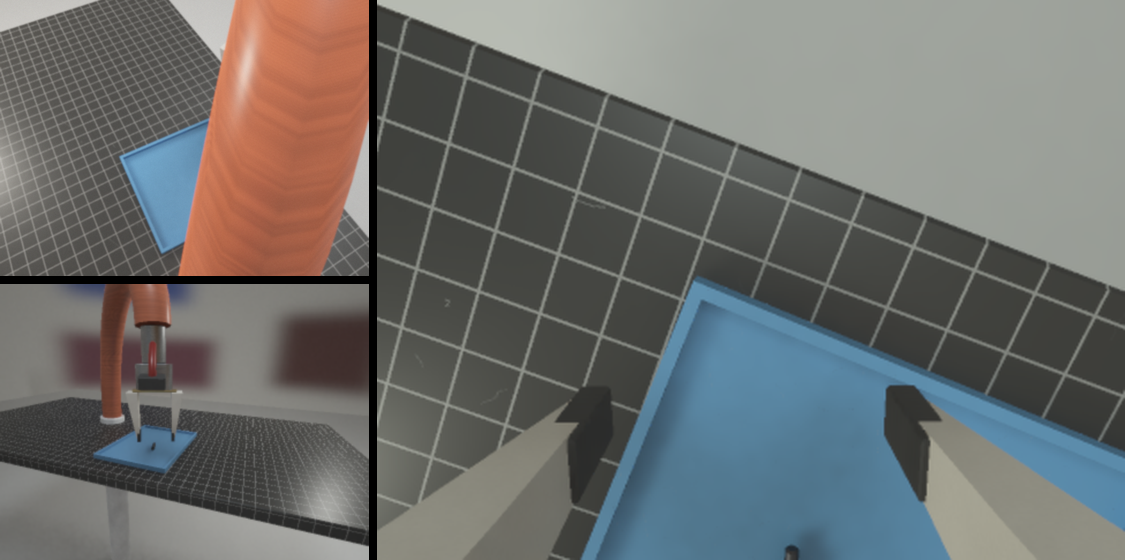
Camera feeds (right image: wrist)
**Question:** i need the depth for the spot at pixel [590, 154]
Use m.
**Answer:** Maybe 0.187 meters.

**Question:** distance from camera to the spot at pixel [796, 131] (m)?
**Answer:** Approximately 0.898 meters.

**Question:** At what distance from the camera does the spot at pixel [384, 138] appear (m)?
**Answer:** Approximately 0.188 meters.

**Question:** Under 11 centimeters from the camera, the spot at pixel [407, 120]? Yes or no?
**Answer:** No

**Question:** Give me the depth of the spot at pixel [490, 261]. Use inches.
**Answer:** 7.6 inches, roughly.

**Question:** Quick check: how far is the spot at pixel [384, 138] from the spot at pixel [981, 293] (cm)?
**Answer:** They're about 22.0 centimeters apart.

